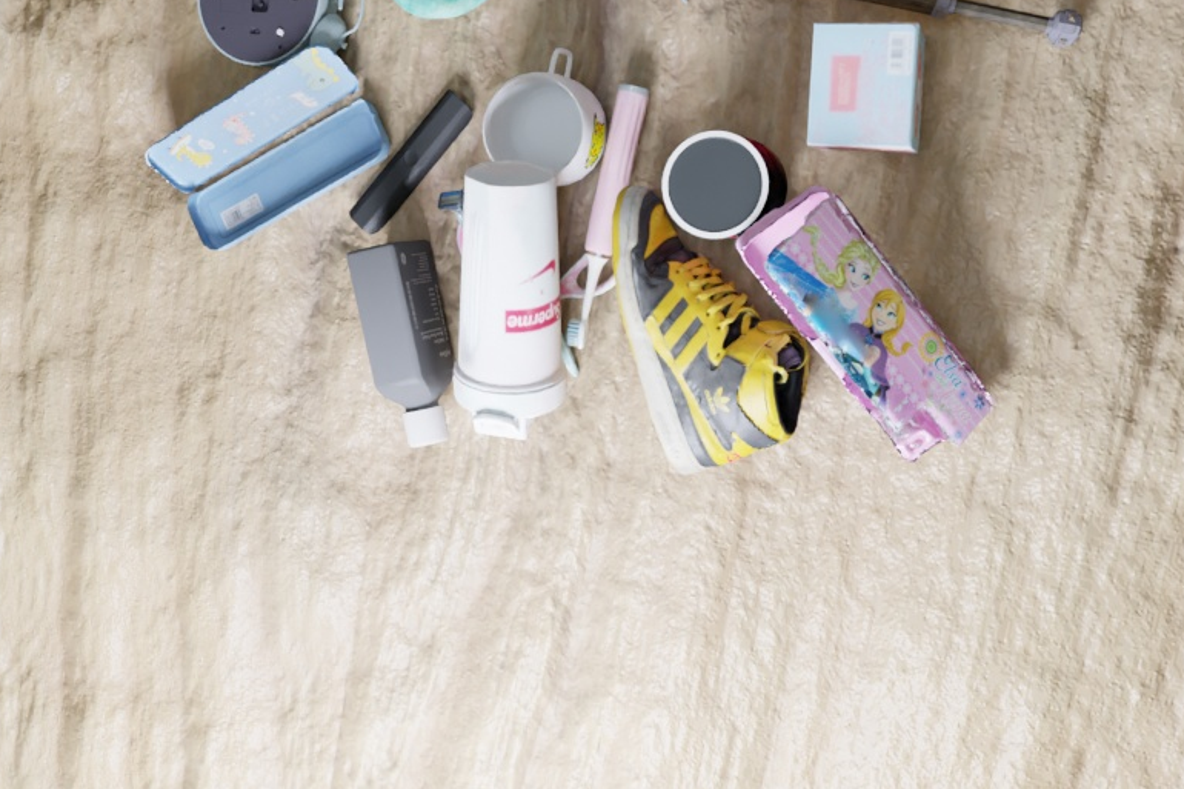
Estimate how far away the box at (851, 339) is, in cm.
105.1
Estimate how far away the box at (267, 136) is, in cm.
126.9
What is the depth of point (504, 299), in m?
1.090
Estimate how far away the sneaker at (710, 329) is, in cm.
112.3
